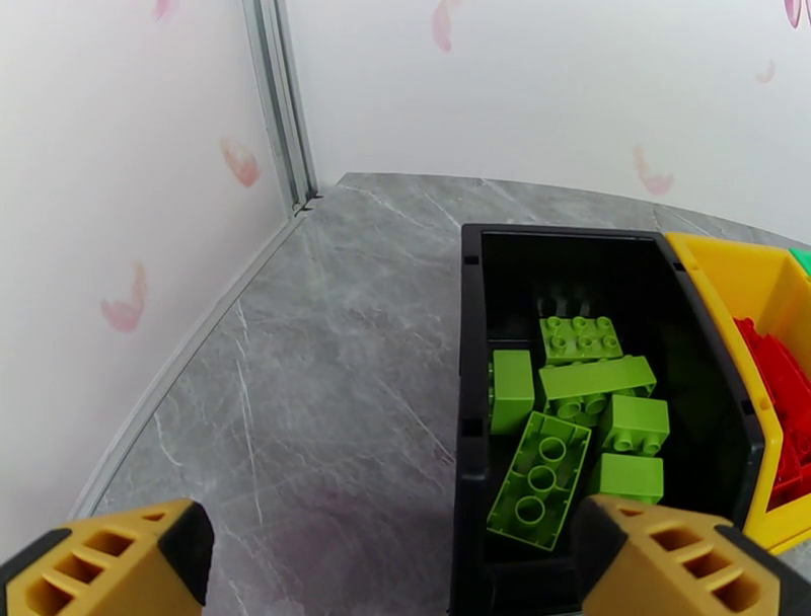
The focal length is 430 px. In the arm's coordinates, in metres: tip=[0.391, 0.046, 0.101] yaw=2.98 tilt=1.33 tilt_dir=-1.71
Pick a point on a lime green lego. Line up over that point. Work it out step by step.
Lime green lego: pixel (530, 508)
Going straight down, the gripper lands at: (416, 597)
Offset right in the picture ≈ 0.050 m
Offset up in the picture ≈ 0.031 m
Picture right, in the arm's axes = (cos(yaw), sin(yaw)) = (cos(2.98), sin(2.98)) = (-0.987, 0.161)
Picture up, in the arm's axes = (-sin(yaw), cos(yaw)) = (-0.161, -0.987)
Move = offset right · picture right + offset up · picture up = 0.050 · (-0.987, 0.161) + 0.031 · (-0.161, -0.987) = (-0.054, -0.023) m
Target = tip + move = (0.391, 0.046) + (-0.054, -0.023) = (0.337, 0.023) m
Length of the move = √((-0.054)² + (-0.023)²) = 0.059 m
Lined up to begin with (within 0.02 m)? 0.059 ≥ 0.02, so no
